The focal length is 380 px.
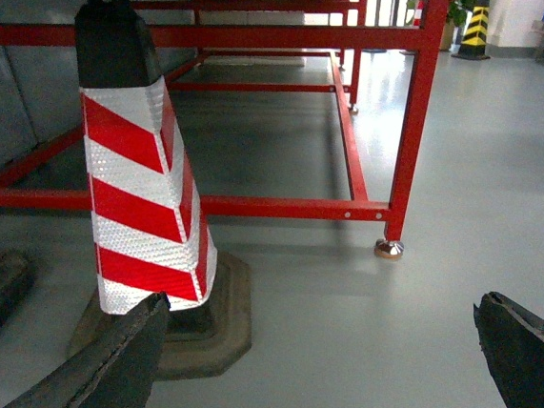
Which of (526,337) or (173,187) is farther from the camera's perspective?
(173,187)

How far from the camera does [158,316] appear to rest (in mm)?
97

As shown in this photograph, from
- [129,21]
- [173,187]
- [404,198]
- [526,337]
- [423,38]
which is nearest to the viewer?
[526,337]

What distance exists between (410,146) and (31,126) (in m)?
1.425

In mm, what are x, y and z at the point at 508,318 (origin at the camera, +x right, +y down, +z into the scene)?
(52, 25, 81)

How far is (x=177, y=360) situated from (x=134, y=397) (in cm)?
70.4

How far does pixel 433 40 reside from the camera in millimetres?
758

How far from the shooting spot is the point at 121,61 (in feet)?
1.880

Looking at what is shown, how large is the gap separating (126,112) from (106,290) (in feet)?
1.101

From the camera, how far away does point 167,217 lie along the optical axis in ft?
2.195

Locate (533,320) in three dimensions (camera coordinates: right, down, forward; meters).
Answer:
(0.057, 0.025, 0.080)

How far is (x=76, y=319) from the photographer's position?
0.860 m

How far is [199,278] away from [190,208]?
137 millimetres

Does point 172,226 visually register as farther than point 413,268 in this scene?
No

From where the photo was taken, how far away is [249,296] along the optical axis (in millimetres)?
875

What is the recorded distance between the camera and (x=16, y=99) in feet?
4.776

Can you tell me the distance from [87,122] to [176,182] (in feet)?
0.538

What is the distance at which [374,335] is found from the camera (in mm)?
801

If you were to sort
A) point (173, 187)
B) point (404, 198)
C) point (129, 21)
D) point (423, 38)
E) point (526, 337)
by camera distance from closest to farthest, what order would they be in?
point (526, 337) → point (129, 21) → point (173, 187) → point (423, 38) → point (404, 198)

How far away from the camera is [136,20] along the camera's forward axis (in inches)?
22.61

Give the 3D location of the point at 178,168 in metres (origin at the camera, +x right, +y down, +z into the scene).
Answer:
(-0.168, -0.063, 0.695)

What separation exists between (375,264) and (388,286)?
0.089 m

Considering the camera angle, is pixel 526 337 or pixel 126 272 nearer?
pixel 526 337
